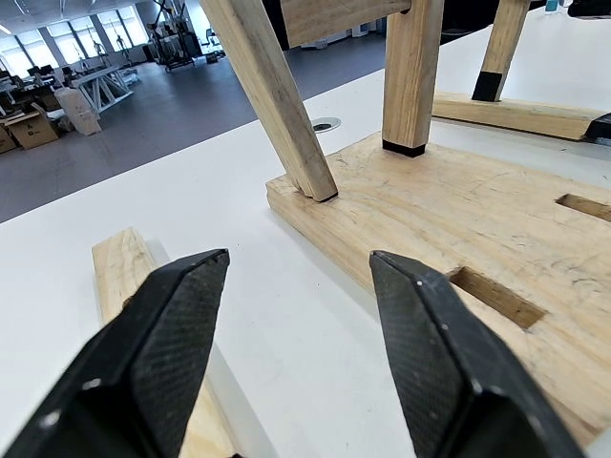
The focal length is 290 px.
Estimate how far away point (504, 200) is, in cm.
17.3
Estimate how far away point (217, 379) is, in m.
0.148
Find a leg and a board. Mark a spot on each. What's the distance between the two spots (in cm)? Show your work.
Leg: at (414, 32), depth ~ 19.5 cm
Board: at (525, 257), depth ~ 13.8 cm
Gap in the image plane ~ 15.2 cm
Depth gap = 19.5 - 13.8 = 5.7 cm
Straight-line distance = sqrt(gap in the image plane**2 + depth gap**2) = sqrt(15.2**2 + 5.7**2) = 16.2 cm
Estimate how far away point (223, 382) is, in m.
0.146
